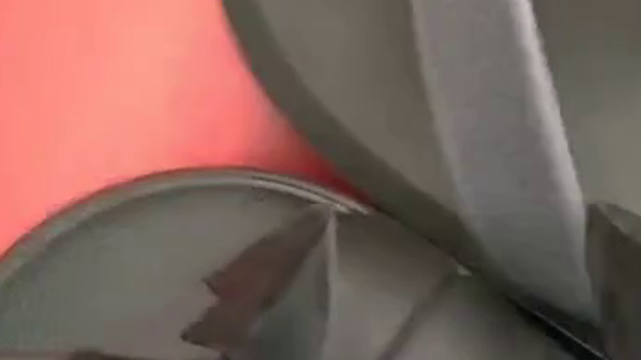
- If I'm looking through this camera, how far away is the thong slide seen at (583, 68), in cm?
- 14.6 centimetres.
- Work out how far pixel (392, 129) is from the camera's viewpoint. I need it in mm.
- 142 millimetres.
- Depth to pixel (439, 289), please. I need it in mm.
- 120 millimetres.
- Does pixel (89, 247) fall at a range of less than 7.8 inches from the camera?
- Yep.
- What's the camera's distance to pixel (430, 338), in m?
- 0.113 metres.
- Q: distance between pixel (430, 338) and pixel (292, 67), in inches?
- 2.9 inches.
